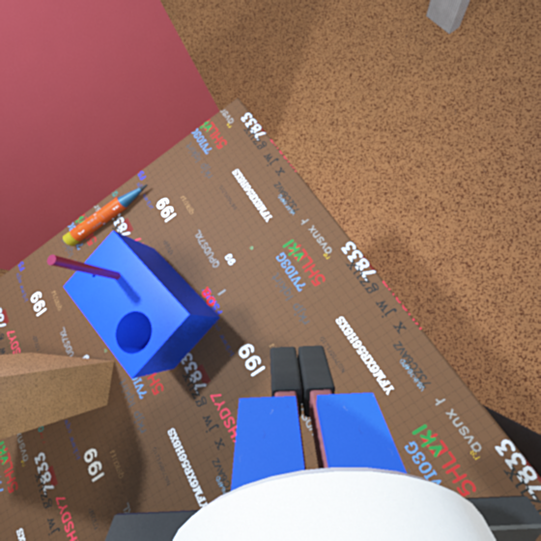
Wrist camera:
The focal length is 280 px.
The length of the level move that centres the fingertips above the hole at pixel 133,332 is 158 mm.
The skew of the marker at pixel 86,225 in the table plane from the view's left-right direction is 31°.
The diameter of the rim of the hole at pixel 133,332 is 37 mm.
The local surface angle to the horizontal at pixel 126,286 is 0°.
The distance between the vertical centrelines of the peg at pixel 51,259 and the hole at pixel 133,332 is 56 mm.
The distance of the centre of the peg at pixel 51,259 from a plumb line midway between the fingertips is 191 mm.
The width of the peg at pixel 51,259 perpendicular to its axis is 8 mm.
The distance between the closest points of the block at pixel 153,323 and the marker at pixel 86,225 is 67 mm.
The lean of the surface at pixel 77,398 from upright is 0°.
